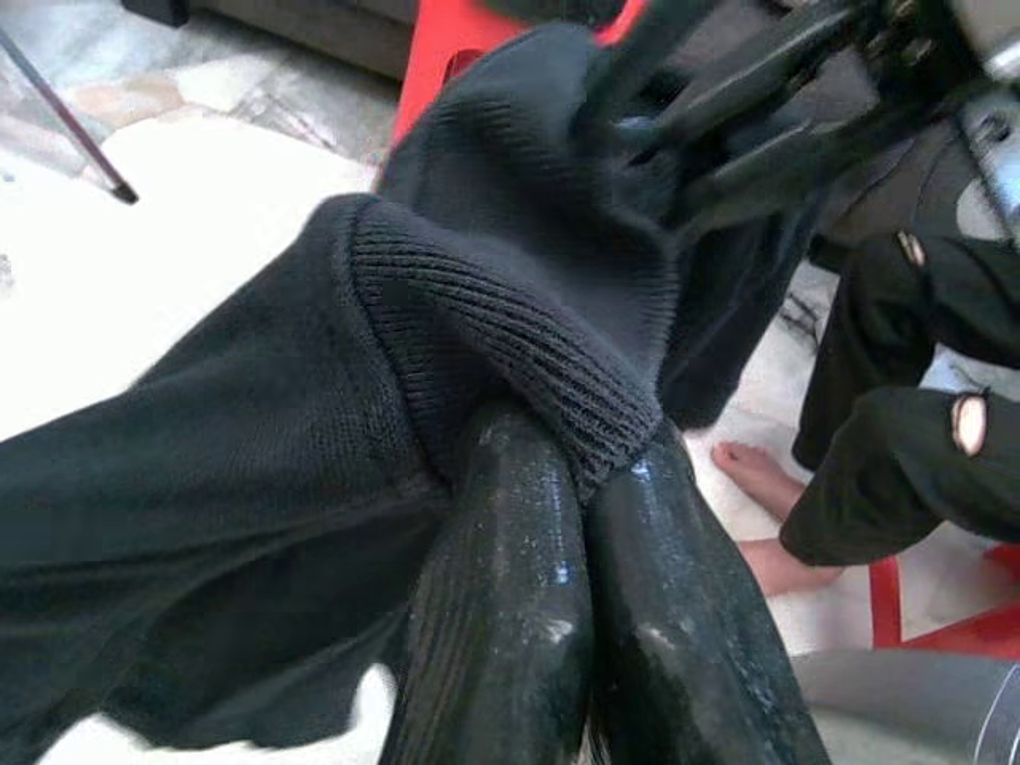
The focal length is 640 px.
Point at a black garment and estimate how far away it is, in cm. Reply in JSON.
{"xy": [894, 477], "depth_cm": 60.8}
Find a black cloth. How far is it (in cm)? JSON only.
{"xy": [217, 533], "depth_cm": 10.4}
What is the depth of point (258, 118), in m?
1.098
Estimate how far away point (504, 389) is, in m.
0.075
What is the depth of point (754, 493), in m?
0.919
